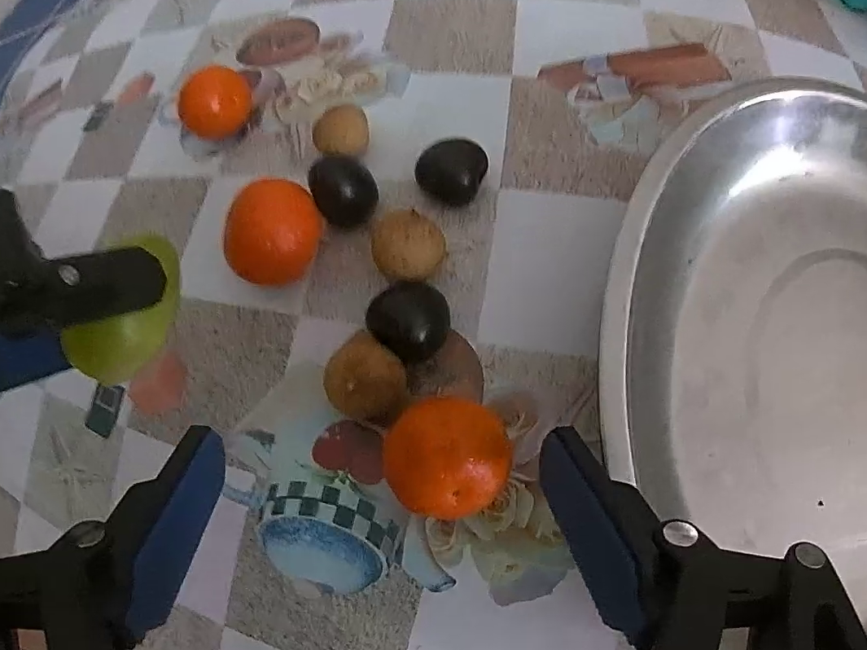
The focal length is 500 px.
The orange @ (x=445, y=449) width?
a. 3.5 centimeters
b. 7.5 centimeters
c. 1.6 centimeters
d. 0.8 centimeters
a
